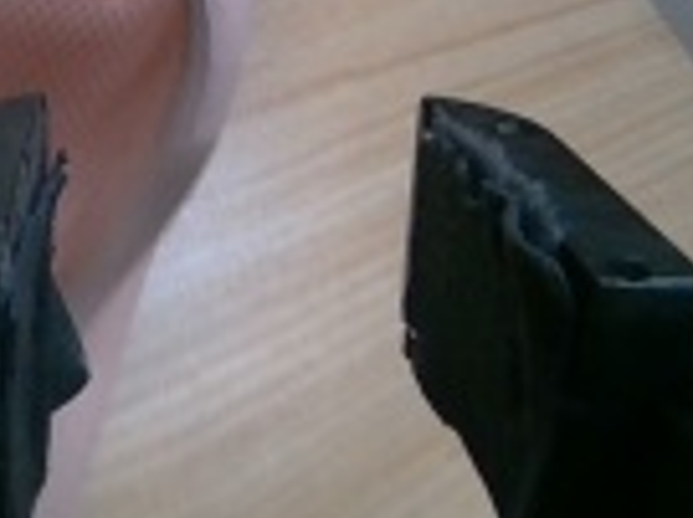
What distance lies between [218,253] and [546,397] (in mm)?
92

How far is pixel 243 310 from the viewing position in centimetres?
16.8

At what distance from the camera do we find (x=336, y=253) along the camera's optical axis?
17.8 cm

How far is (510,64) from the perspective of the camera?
206 millimetres

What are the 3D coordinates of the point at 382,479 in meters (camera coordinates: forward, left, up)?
(0.170, -0.004, -0.032)

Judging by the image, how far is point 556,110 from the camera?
207 mm

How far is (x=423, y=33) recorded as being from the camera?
0.653 ft

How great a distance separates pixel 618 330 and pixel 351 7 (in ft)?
0.412

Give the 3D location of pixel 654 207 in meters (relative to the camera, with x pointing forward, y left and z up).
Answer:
(0.209, -0.052, 0.010)

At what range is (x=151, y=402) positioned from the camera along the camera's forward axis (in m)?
0.157

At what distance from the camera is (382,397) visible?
0.572ft

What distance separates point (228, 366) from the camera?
164mm

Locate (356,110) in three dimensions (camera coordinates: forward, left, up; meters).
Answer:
(0.188, -0.001, 0.025)

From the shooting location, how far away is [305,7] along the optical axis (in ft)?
0.622

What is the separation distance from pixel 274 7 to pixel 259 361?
0.061 meters
